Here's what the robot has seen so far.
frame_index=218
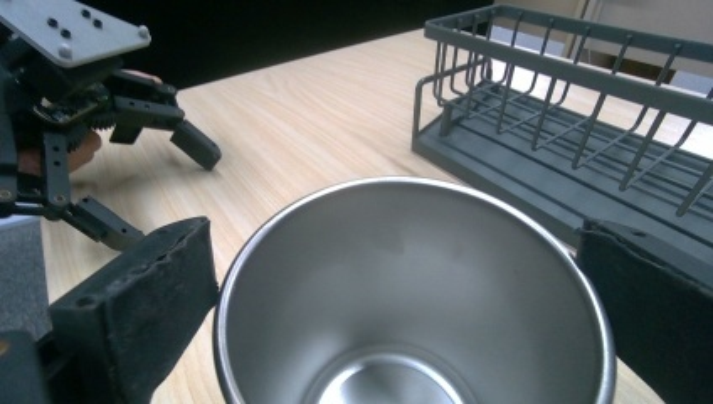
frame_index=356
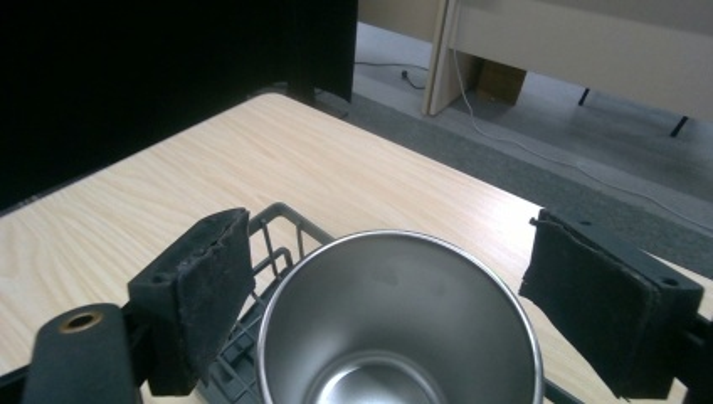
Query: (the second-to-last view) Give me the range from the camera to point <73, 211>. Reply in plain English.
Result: It's about 0.210 m away.
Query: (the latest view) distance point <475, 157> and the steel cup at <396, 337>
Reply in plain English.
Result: approx 1.451 m
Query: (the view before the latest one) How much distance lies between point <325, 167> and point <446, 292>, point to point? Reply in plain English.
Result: About 0.209 m apart.
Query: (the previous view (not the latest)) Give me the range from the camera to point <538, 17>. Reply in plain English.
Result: I'd say 0.284 m.
